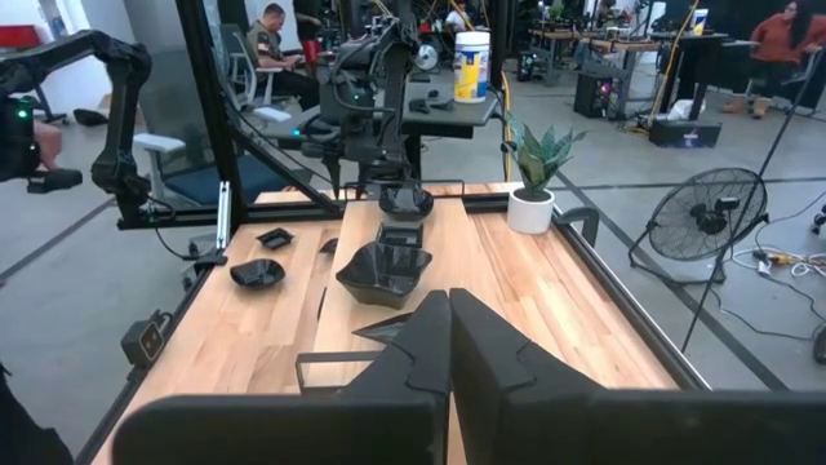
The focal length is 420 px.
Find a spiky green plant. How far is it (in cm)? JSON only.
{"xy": [540, 156], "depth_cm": 82.6}
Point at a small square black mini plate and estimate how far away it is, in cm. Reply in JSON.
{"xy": [391, 234], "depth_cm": 57.7}
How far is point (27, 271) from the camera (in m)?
2.295
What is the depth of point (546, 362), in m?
0.067
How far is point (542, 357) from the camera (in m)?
0.069
